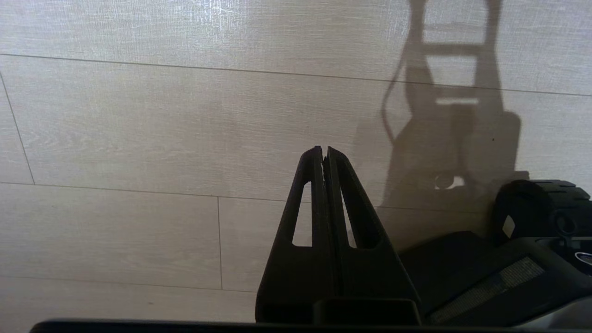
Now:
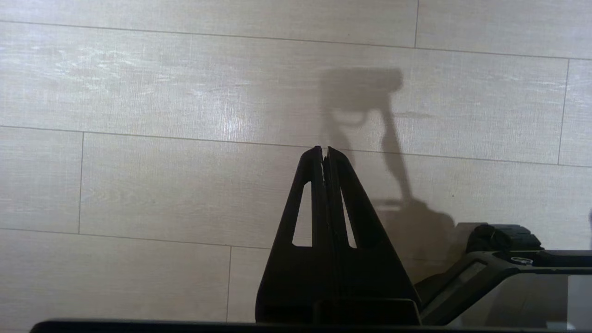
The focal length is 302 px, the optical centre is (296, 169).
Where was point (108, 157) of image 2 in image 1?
[43, 91]
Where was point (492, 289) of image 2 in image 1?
[552, 311]
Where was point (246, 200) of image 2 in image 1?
[231, 144]
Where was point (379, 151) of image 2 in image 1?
[406, 81]
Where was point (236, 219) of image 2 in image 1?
[221, 167]
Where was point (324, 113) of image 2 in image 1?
[333, 24]
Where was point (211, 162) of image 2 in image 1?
[181, 96]
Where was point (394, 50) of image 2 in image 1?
out of view
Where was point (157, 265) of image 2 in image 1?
[136, 217]
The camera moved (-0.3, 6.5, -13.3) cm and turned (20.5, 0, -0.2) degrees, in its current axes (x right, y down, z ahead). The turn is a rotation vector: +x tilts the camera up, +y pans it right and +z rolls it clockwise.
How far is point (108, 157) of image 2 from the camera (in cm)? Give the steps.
Match in image 1: (43, 91)
Lens distortion: small
Without the rotation = (43, 91) rotated by (-20.5, 0, 0.2) degrees = (50, 200)
Disparity in x = 50 - 108 = -58 px
Pixels from centre = 50 - 296 = -246 px
Depth = (focal length * move right - pixels from centre * move ahead) / disparity = (302 * (-0.3) - (-246) * (-13.3)) / (-58) = (-90.6 - 3271.8) / (-58) = -3362.4 / (-58) = 58.0 cm
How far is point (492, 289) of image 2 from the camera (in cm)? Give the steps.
Match in image 1: (552, 311)
Lens distortion: small
Without the rotation = (552, 311) rotated by (-20.5, 0, 0.2) degrees = (627, 480)
Disparity in y = 480 - 289 = 191 px
Pixels from centre = 480 - 169 = 311 px
Depth = (focal length * move down - pixels from centre * move ahead) / disparity = (302 * 6.5 - 311 * (-13.3)) / 191 = (1963 - (-4136.3)) / 191 = 6099.3 / 191 = 31.9 cm
